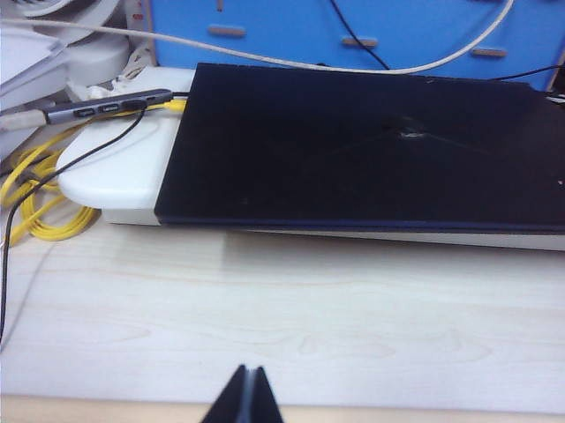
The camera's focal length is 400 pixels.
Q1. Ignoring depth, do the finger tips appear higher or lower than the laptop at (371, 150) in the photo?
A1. Lower.

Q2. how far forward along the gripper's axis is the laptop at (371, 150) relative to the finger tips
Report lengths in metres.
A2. 0.219m.

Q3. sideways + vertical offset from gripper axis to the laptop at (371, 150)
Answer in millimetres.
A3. 67mm to the right, 24mm down.

